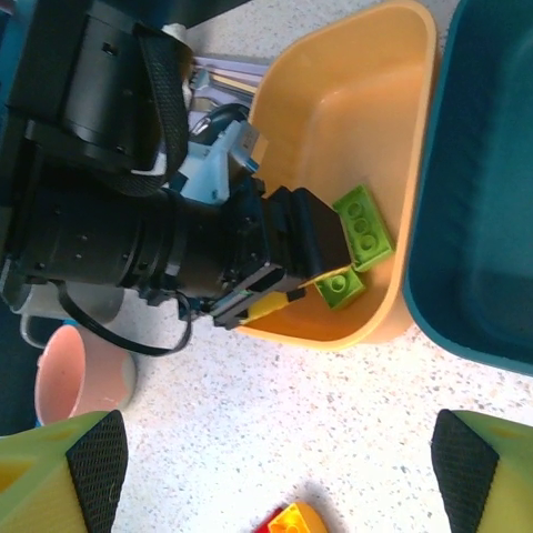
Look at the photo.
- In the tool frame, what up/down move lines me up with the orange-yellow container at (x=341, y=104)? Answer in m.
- Up by 0.034 m.
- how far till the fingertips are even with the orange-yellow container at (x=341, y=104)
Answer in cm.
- Roughly 34.5 cm.
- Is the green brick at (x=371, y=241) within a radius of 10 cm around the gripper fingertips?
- No.
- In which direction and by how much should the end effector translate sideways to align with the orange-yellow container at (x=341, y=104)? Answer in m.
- Right by 0.058 m.
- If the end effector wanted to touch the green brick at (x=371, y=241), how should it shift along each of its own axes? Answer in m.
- Right by 0.071 m, then down by 0.052 m, then forward by 0.234 m.
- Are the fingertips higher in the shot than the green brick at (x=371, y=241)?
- No.
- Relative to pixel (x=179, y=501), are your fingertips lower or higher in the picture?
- Higher.
